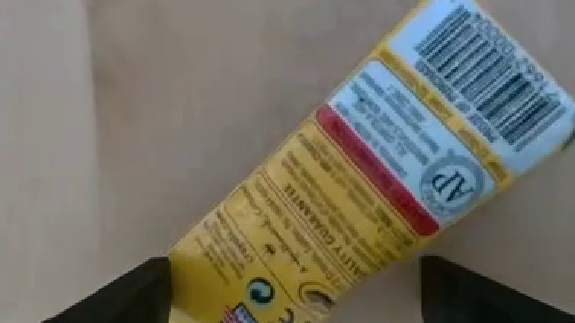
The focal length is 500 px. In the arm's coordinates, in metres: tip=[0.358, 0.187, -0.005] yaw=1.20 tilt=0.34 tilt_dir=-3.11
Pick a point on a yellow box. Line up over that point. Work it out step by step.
Yellow box: pixel (375, 183)
Going straight down, the gripper lands at: (293, 273)
Gap right in the picture ≈ 0.015 m
Gap up in the picture ≈ 0.021 m
Picture right, in the arm's axes = (cos(yaw), sin(yaw)) = (cos(1.20), sin(1.20)) = (0.362, 0.932)
Picture up, in the arm's axes = (-sin(yaw), cos(yaw)) = (-0.932, 0.362)
Move = gap right × picture right + gap up × picture up = 0.015 × (0.362, 0.932) + 0.021 × (-0.932, 0.362) = (-0.014, 0.022) m
Target = tip + move = (0.358, 0.187) + (-0.014, 0.022) = (0.344, 0.209) m
Distance to move = √((-0.014)² + 0.022²) = 0.026 m
Lined up already (within 0.02 m)? 0.026 ≥ 0.02, so no
